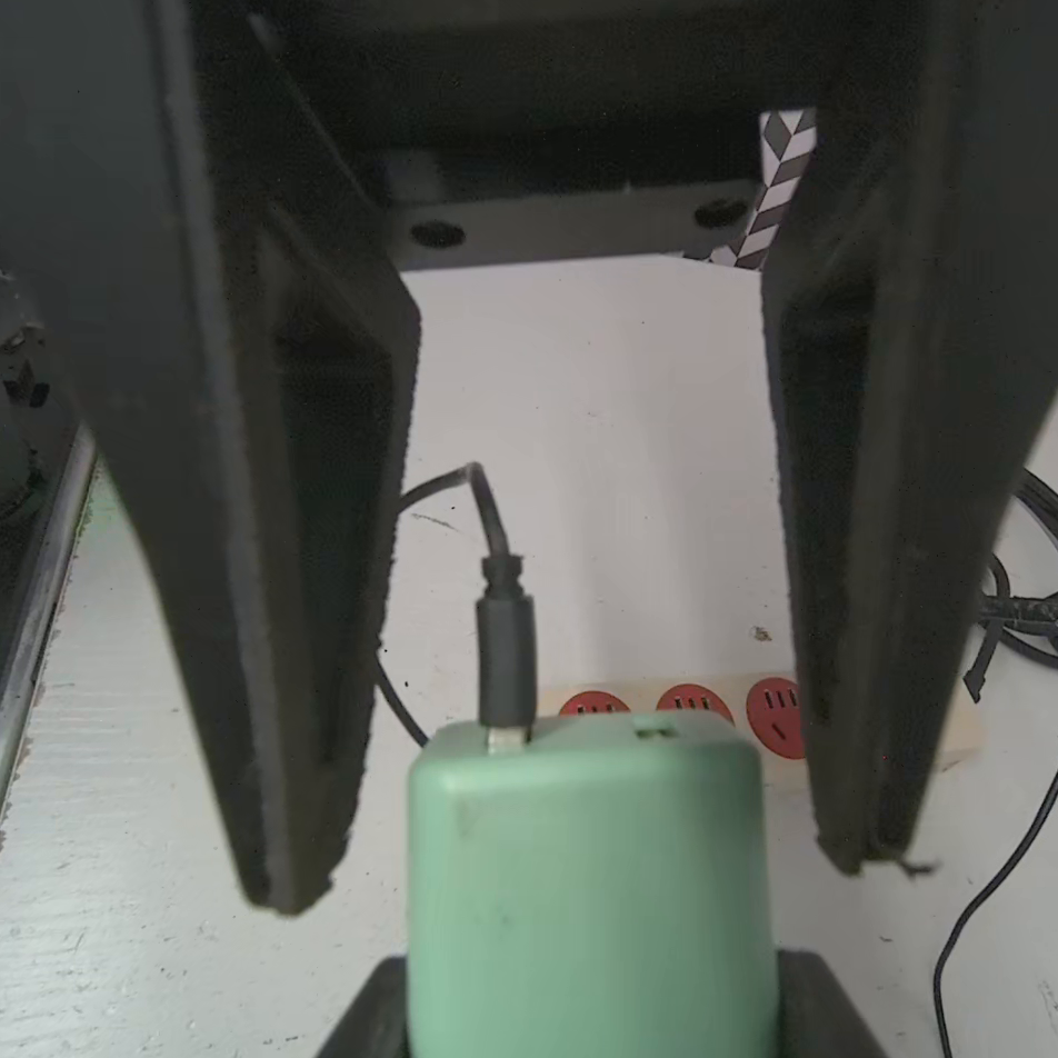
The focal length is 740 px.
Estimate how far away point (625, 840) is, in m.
0.075
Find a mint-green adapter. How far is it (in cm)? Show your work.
Position in the image: (590, 916)
Edges: (409, 954), (772, 950)
Apparent size = sqrt((772 - 409)**2 + (954 - 950)**2) = 363 px
True size ~ 3.7 cm
Distance = focal length * true size / apparent size = 740 * 3.7 / 363 = 7.5 cm
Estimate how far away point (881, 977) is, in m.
0.313
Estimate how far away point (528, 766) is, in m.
0.077
